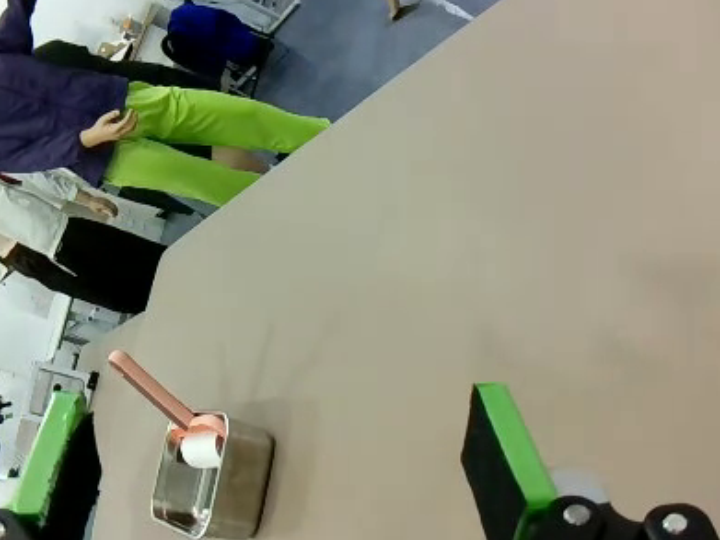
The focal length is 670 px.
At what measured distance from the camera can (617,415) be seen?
32.9 cm

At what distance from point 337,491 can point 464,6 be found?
1969 mm

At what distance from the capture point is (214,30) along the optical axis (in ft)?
11.861

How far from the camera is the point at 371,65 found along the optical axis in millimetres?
2671

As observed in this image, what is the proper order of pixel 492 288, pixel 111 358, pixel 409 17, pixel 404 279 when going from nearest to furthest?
1. pixel 492 288
2. pixel 404 279
3. pixel 111 358
4. pixel 409 17

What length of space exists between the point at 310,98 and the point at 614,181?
9.460ft

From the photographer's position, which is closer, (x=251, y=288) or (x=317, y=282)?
(x=317, y=282)

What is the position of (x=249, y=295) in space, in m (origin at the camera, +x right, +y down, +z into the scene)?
(-0.134, 0.032, 0.807)

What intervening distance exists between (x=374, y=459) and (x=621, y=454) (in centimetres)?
21.8

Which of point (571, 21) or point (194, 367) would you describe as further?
point (194, 367)

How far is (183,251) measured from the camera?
45.22 inches

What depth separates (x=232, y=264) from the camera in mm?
897

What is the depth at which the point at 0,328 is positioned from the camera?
4229 mm

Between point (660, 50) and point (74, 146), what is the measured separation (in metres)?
1.848

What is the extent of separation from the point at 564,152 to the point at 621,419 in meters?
0.184

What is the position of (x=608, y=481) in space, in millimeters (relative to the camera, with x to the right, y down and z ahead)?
(129, 109, 317)

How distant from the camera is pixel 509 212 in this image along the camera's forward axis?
0.456 meters

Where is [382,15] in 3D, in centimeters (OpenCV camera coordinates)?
(10.9, -107.8, 270.4)

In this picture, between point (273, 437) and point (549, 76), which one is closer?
point (549, 76)

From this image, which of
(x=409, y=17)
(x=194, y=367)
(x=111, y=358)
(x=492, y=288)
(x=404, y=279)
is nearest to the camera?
(x=492, y=288)

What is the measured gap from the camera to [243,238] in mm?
892

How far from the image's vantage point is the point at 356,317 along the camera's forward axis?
0.581 meters

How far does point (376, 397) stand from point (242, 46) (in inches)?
140.88
